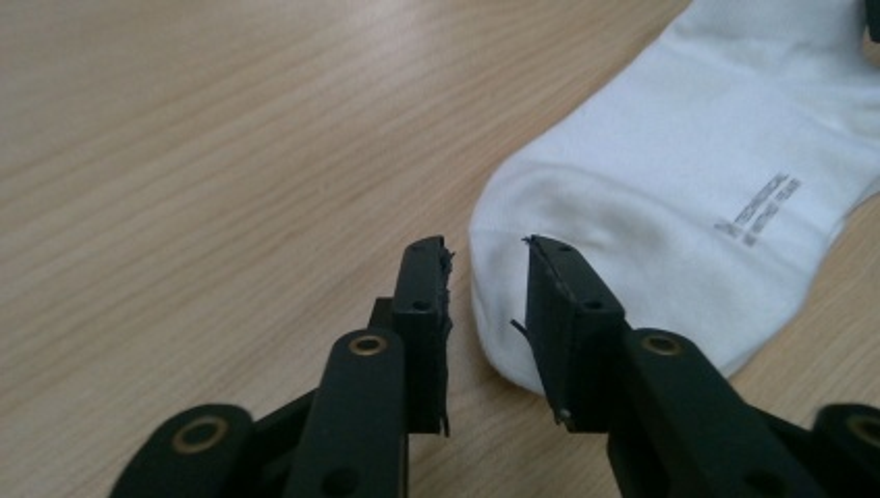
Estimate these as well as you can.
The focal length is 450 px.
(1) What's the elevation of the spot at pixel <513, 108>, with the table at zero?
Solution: Approx. 0.0 cm.
